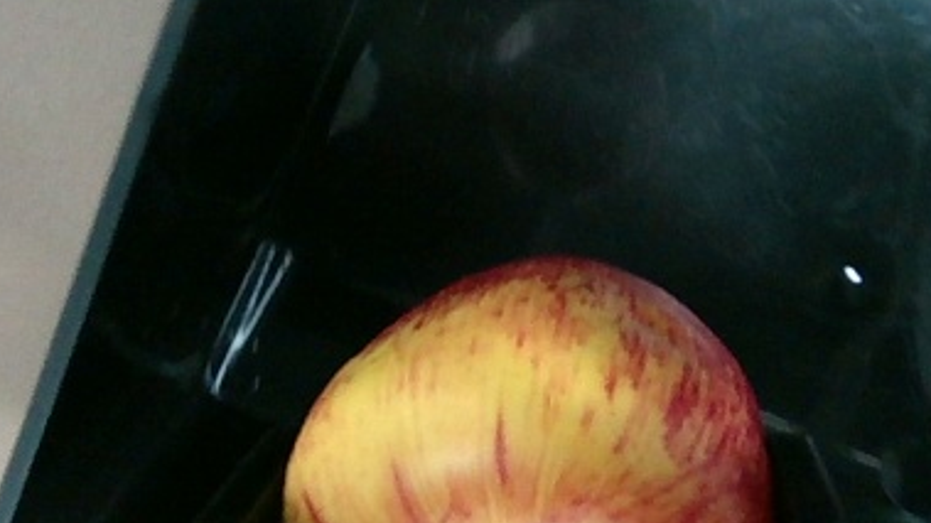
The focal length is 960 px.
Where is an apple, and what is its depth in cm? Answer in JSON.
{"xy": [531, 516], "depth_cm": 11.5}
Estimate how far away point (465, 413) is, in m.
0.118
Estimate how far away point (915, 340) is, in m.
0.266
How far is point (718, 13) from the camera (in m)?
0.235
